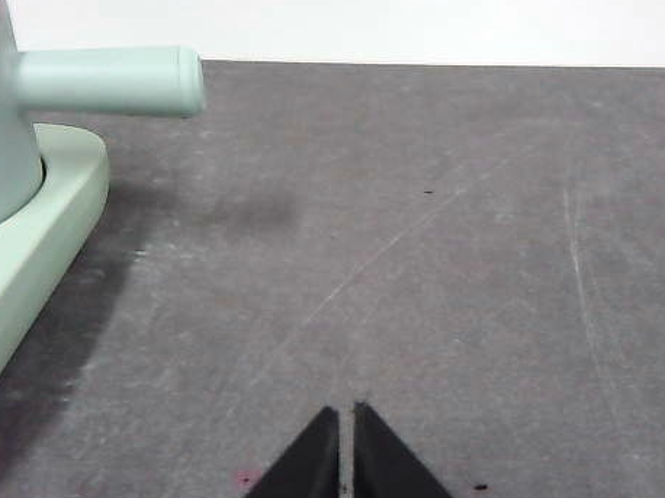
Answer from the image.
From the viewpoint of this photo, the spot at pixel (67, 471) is 10 in away.
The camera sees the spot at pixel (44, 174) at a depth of 13 in.
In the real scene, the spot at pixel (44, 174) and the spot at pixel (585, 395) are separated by 11 in, point to point.
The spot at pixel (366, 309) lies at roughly 13 in from the camera.
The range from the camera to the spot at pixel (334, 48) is 27 in.
